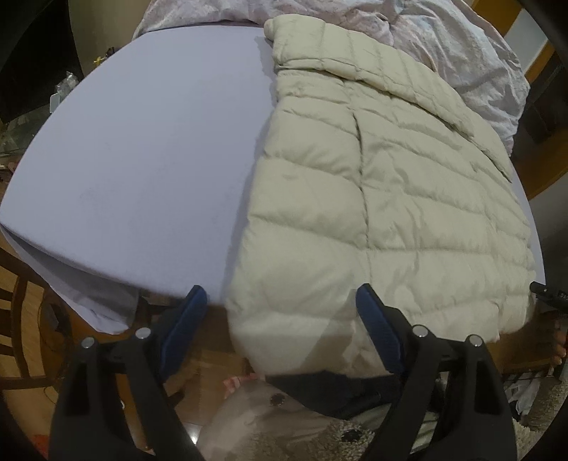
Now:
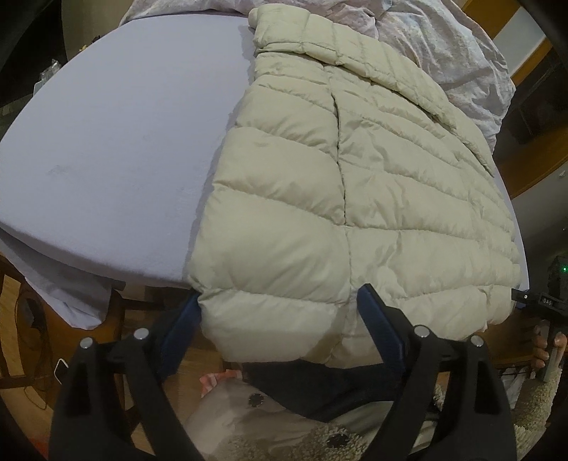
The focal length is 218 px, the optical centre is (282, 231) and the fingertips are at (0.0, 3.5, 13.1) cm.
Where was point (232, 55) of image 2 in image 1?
[252, 72]
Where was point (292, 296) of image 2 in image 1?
[319, 315]
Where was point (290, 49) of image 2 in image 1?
[310, 66]
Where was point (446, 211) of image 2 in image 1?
[461, 228]
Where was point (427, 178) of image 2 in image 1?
[445, 196]
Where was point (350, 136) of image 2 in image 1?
[373, 160]
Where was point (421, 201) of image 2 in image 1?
[438, 221]
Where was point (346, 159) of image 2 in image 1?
[369, 183]
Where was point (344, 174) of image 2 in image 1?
[367, 199]
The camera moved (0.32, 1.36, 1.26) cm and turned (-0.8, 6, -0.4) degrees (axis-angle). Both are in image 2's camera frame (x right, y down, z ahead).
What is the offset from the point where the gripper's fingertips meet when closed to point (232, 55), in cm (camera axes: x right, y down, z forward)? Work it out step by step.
Match in image 1: (252, 72)
Lens distortion: too large to triangulate
Depth by eye ≈ 19.6 cm
Right of the camera ≈ -6.2 cm
Down from the camera ≈ -21.5 cm
From the fingertips = (right, down, depth) − fingertips = (-6.2, -21.5, 19.6) − (0.0, 3.5, 13.1) = (-6.2, -25.0, 6.5) cm
Between the fingers? no
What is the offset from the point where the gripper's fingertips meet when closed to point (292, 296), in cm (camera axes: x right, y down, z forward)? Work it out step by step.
Match in image 1: (319, 315)
Lens distortion: too large to triangulate
Depth by eye ≈ 10.0 cm
Right of the camera = (x − centre x) × depth ÷ focal length = (292 − 282) × 10.0 ÷ 218 = 0.5 cm
Down from the camera = (y − centre y) × depth ÷ focal length = (296 − 231) × 10.0 ÷ 218 = 3.0 cm
From the fingertips = (right, down, depth) − fingertips = (0.5, 3.0, 10.0) − (0.0, 3.5, 13.1) = (0.5, -0.5, -3.1) cm
Between the fingers? maybe
